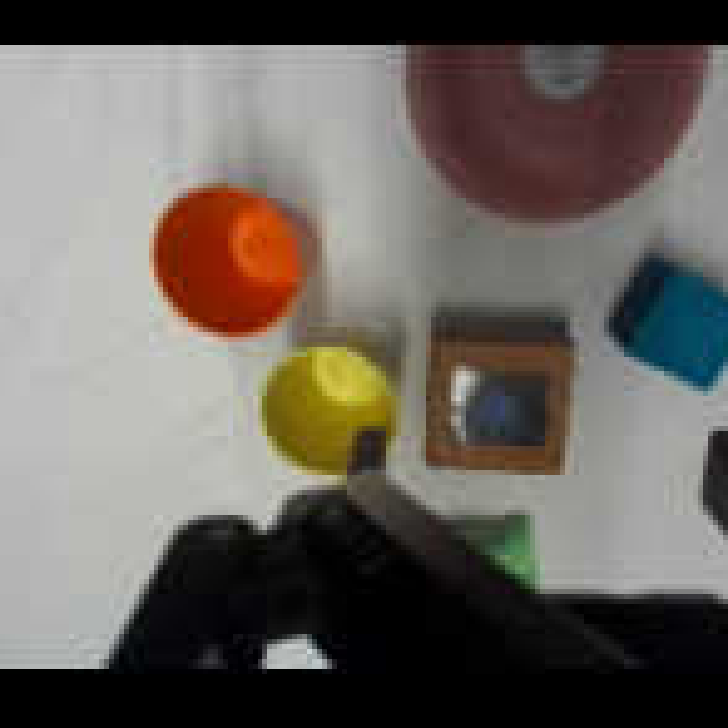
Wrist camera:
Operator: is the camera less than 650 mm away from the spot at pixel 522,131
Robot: yes
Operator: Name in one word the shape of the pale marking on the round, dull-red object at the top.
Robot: Circle
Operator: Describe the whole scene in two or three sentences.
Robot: A robot gripper reaches over a white, slightly wrinkled surface. An orange cup and a yellow cup are on the left, with a brown block that has a shiny panel near the middle and a blue block on the right. A round, dull-red object is at the top, and a green object is partly hidden behind the gripper.
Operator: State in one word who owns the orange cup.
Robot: Unknown
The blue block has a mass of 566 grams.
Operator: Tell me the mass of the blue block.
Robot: The blue block has a mass of 566 grams.
